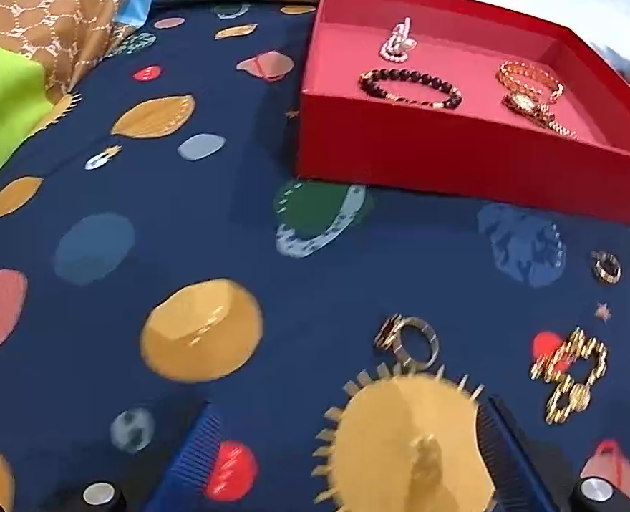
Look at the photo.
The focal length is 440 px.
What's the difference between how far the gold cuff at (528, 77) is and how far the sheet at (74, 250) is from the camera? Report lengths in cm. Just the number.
15.5
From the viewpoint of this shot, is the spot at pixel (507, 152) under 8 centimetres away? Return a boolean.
false
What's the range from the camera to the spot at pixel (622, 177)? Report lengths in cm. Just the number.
19.3
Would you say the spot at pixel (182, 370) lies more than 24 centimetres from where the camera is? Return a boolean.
false
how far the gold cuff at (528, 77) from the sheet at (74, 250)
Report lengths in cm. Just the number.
37.1
